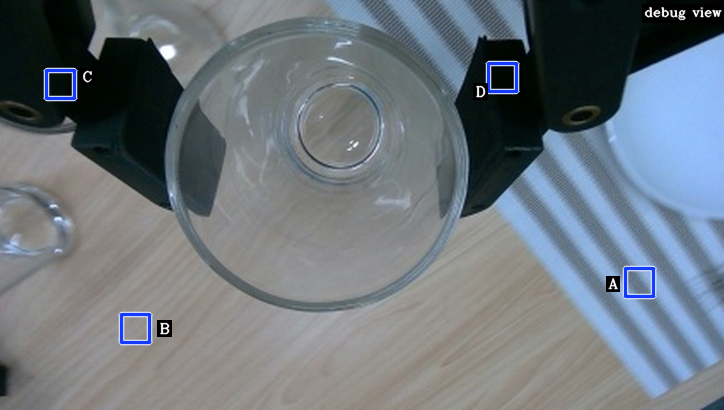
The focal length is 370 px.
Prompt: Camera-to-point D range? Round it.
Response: 8 centimetres

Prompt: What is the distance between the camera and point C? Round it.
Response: 6 centimetres

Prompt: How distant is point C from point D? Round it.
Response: 8 centimetres

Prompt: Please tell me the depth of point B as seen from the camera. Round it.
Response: 28 centimetres

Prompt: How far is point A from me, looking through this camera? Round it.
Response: 27 centimetres

